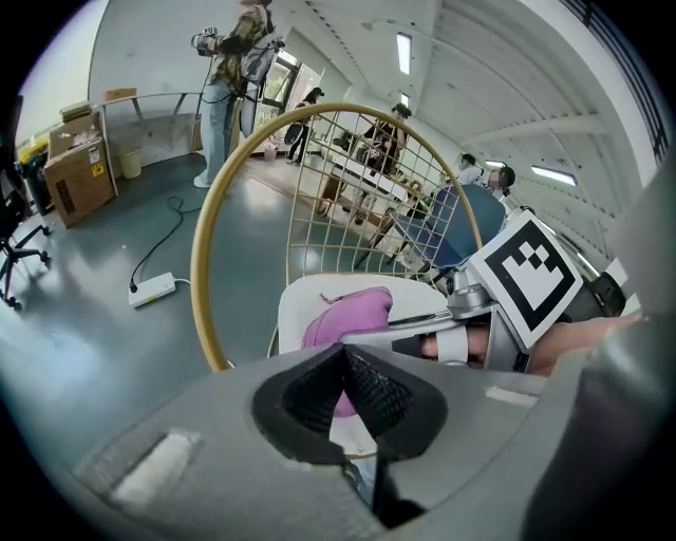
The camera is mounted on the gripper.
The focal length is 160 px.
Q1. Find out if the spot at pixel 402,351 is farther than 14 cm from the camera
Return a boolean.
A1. False

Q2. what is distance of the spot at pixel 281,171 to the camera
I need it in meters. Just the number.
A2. 2.266

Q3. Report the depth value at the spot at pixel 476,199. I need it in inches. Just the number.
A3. 28.0

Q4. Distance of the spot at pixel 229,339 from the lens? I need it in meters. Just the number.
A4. 0.484

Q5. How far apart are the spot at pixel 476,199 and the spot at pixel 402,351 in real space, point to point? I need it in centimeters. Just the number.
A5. 105.6

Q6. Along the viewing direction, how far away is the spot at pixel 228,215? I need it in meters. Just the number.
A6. 0.896

